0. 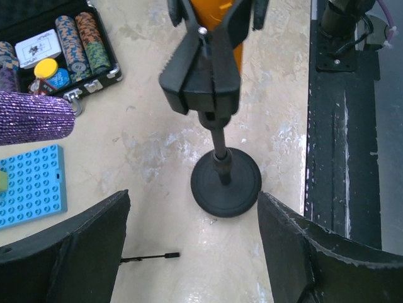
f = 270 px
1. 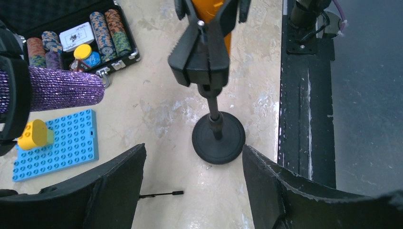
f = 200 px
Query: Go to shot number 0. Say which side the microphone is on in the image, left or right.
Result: left
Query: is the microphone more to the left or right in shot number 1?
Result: left
